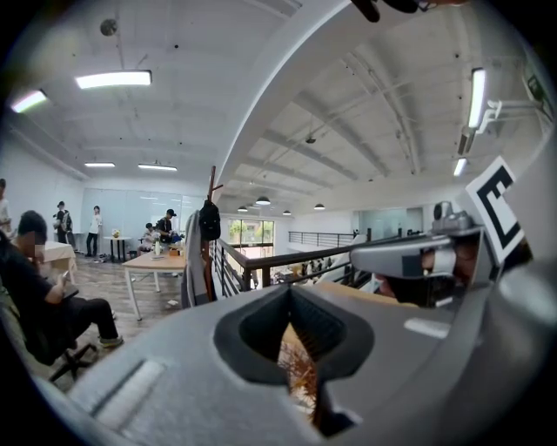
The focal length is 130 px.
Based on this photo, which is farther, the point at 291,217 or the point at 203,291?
the point at 291,217

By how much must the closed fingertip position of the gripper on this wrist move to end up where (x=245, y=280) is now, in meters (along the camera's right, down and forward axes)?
(-0.284, 0.382, 0.777)

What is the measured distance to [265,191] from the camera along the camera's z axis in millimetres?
6717

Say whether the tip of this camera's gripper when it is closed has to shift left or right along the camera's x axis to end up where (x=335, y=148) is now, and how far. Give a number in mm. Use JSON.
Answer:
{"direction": "right", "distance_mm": 1658}

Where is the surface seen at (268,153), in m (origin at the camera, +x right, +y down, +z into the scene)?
(-0.521, -2.295, 4.149)

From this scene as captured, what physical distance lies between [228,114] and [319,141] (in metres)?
2.573

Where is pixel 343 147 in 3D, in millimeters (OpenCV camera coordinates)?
(1898, -2354, 3663)

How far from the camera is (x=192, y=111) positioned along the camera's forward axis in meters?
2.053

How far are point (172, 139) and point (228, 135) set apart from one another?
1.750 m

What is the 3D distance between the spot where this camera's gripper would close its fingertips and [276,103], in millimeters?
1181

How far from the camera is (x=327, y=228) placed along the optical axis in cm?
678.4

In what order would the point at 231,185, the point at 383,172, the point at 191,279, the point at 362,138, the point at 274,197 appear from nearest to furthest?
the point at 191,279
the point at 362,138
the point at 383,172
the point at 231,185
the point at 274,197

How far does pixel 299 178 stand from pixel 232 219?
3972mm

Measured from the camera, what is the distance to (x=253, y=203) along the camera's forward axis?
6997 millimetres

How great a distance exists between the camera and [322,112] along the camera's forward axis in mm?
2212

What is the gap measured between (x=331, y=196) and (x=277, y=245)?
391.6 cm

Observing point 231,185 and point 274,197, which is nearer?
point 231,185

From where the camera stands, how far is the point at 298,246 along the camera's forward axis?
23.249 ft

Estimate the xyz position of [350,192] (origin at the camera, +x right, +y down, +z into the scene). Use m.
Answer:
(3.340, -1.470, 6.114)

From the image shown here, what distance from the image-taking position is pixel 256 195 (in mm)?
6578

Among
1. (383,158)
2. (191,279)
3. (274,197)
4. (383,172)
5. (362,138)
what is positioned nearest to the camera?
(191,279)

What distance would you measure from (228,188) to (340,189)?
5707 millimetres

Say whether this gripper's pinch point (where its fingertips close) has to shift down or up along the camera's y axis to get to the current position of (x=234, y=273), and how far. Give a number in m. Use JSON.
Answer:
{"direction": "down", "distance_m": 0.506}

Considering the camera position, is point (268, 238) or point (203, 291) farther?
point (268, 238)

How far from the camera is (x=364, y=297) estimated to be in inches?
30.41

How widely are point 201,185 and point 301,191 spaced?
15.769 feet

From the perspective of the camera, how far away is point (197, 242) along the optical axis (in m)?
0.869
